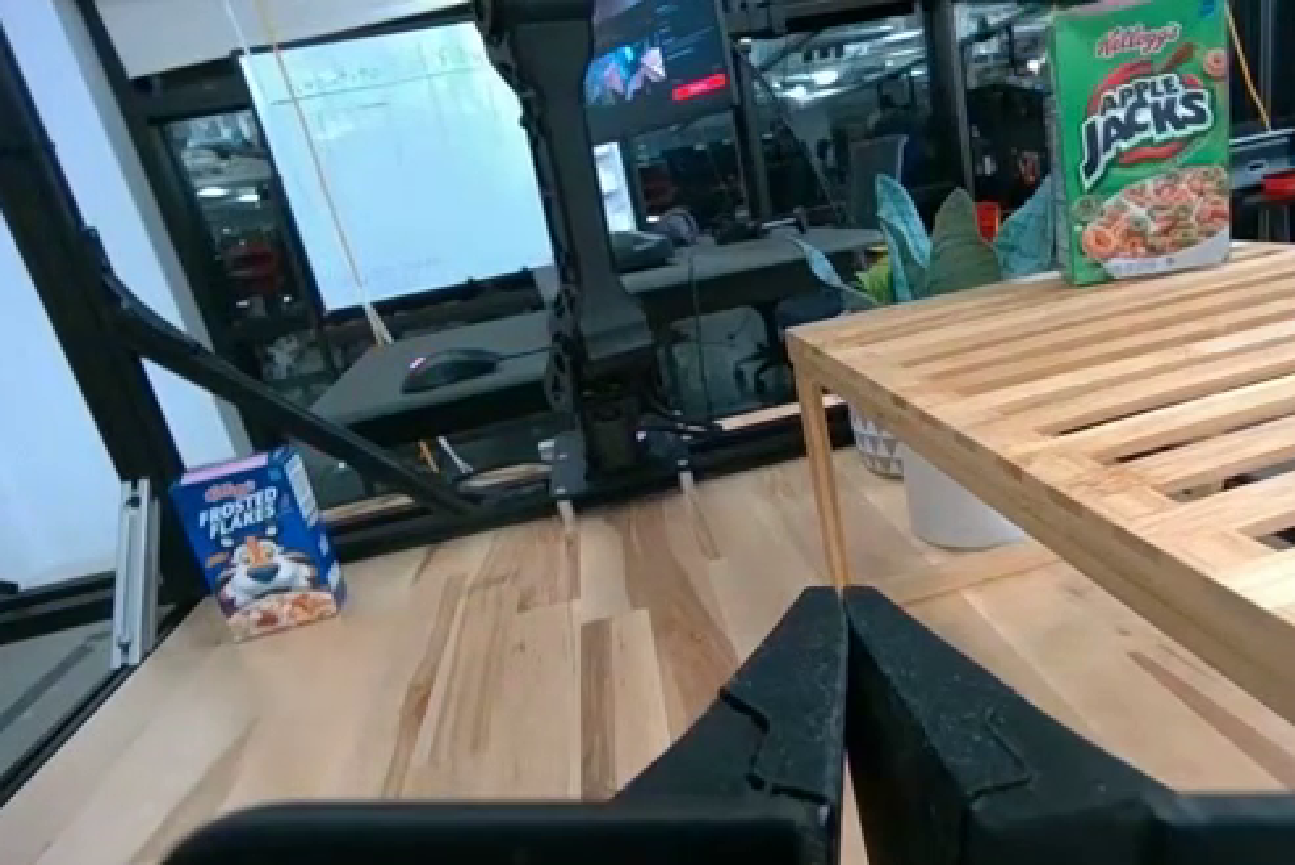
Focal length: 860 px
Which vertical rule-of-thirds line is the green cereal box seen at <1138, 53> farther from: right or left?
A: left B: right
Answer: A: left
Does dragging the blue cereal box seen at <245, 503> rightward take it away from the middle of the image?
A: no B: yes
Answer: A: no
